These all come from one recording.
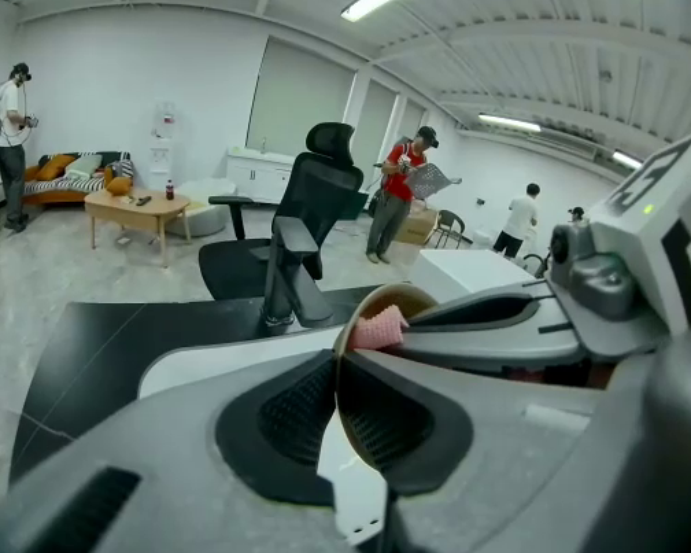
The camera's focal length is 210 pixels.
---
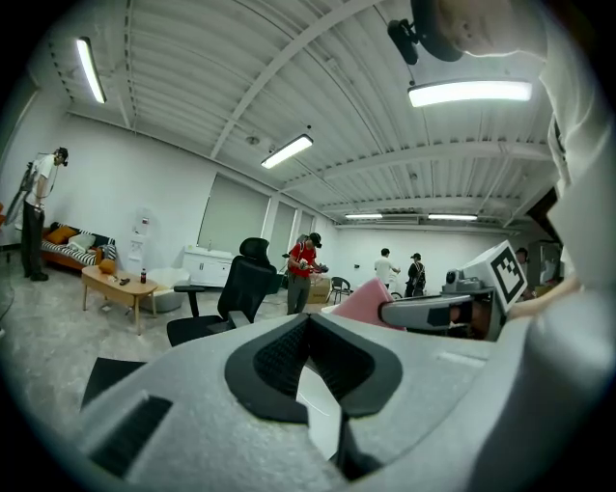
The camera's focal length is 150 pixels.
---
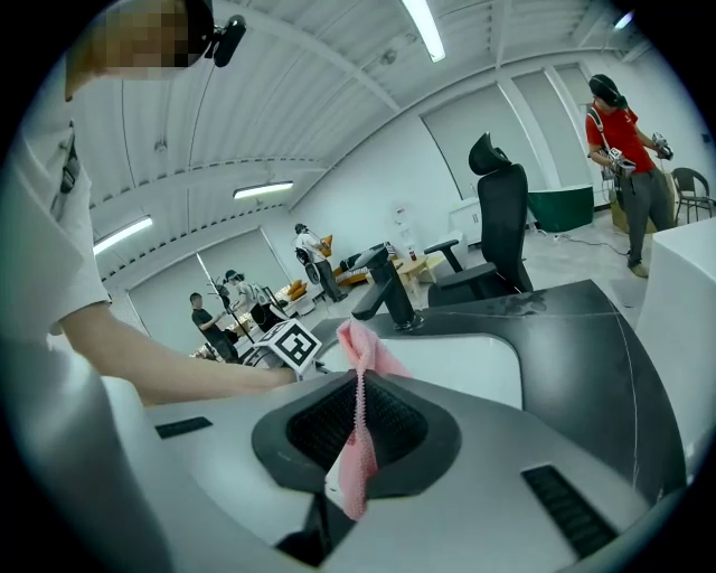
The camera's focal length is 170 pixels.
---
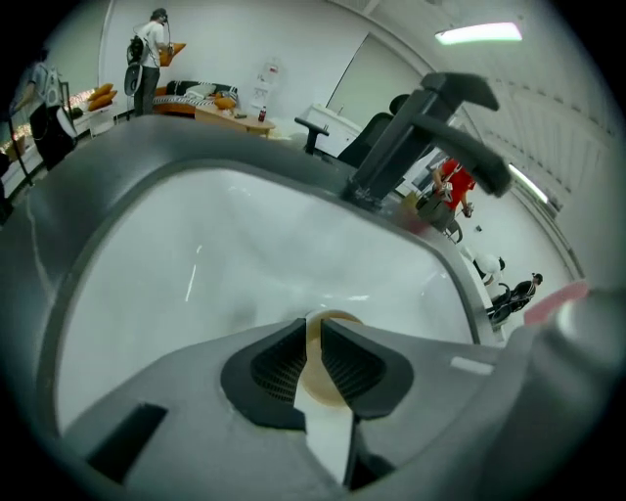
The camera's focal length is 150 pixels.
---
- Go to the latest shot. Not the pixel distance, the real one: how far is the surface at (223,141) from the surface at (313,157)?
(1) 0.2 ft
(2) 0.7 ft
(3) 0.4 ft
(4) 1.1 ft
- (3)
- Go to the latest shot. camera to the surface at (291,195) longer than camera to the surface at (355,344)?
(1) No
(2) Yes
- (2)
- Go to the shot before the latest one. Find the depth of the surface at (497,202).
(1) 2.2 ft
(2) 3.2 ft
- (1)
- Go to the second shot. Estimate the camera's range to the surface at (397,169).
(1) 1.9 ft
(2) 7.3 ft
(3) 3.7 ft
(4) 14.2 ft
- (2)
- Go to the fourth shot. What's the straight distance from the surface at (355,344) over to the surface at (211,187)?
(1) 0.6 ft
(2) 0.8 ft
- (1)
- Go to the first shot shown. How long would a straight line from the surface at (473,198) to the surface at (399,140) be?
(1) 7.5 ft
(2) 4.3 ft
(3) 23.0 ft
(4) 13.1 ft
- (1)
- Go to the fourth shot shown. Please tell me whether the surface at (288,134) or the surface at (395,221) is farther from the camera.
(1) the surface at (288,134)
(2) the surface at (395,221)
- (1)
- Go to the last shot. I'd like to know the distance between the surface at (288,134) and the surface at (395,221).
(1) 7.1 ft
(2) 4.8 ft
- (1)
